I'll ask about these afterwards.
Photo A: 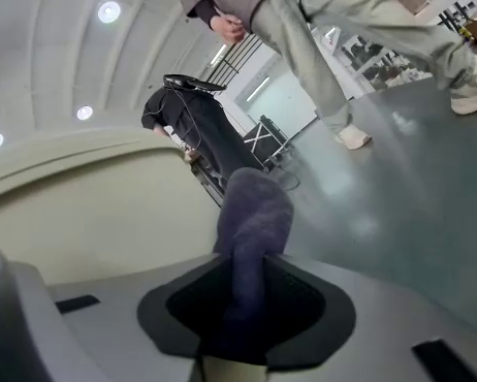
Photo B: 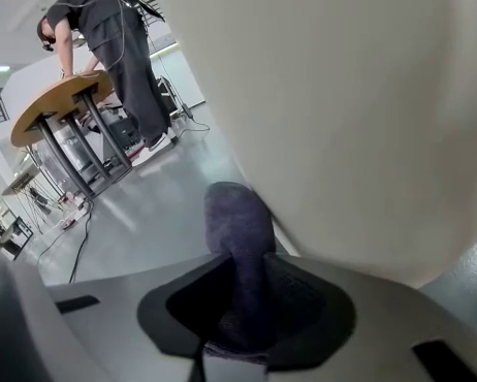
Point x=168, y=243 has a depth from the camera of thirty centimetres.
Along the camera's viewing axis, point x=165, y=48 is three hundred forty-three centimetres out.
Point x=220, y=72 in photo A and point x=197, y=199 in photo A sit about five hundred eighty-two centimetres from each other.
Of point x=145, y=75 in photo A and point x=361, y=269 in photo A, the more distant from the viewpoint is point x=145, y=75 in photo A.
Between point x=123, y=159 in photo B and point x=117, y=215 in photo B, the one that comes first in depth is point x=117, y=215 in photo B.
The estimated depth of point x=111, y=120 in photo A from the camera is four hundred ninety-five centimetres.
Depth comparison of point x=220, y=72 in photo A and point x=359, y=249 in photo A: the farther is point x=220, y=72 in photo A.
